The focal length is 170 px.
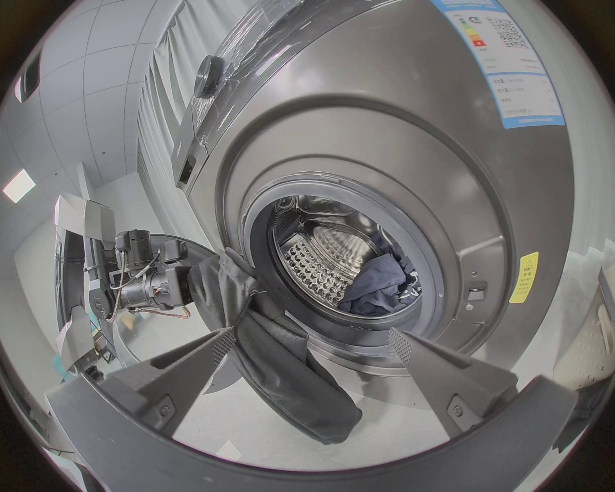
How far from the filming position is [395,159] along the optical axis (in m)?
0.11

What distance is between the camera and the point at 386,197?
127 millimetres

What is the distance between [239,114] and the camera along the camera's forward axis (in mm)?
146

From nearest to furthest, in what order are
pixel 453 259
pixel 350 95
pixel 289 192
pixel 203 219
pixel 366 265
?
1. pixel 350 95
2. pixel 453 259
3. pixel 289 192
4. pixel 203 219
5. pixel 366 265

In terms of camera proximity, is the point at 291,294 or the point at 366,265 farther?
the point at 366,265

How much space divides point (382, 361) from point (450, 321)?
0.18 meters

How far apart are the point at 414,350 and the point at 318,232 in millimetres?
518

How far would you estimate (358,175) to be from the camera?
0.13 meters

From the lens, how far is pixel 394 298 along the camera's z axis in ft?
1.09

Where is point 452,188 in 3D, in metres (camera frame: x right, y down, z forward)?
(0.103, -0.041, 0.091)

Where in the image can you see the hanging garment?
(282,365)

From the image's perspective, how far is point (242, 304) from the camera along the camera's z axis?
0.645 ft

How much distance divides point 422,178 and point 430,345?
0.11 m

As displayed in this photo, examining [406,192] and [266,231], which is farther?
[266,231]

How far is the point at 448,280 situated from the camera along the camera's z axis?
0.410 ft

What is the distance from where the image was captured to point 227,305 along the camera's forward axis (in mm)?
188

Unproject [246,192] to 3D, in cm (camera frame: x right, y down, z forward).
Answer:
(-9.0, -7.7, 22.8)

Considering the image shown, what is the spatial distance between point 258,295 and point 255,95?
0.765 ft
